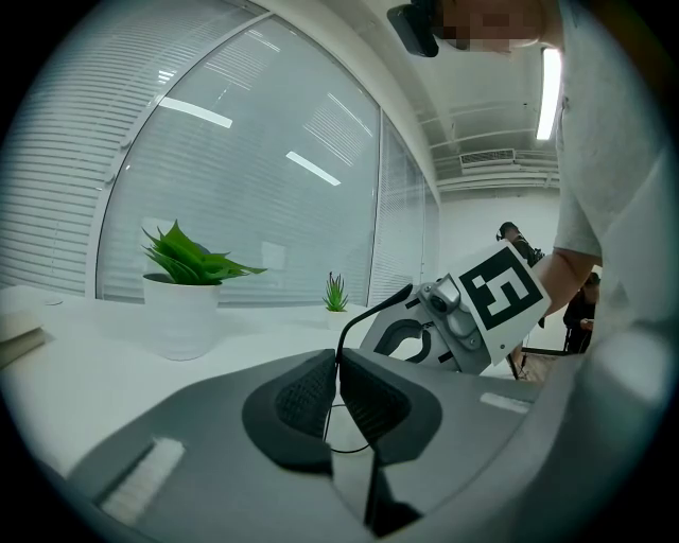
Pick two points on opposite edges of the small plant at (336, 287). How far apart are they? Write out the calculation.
Real size: about 8.9 cm
Edges: (333, 310), (339, 274)
Apparent size = sqrt((339 - 333)^2 + (310 - 274)^2) = 36 px
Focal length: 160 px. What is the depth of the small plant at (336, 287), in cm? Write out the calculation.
Depth = focal length * real size / apparent size = 160 * 8.9 / 36 = 39.6 cm
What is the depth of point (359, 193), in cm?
81.4
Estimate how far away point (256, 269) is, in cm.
19.2
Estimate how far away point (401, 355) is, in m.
0.263
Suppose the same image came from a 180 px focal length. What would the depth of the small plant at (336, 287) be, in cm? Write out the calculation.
Depth = focal length * real size / apparent size = 180 * 8.9 / 36 = 44.5 cm
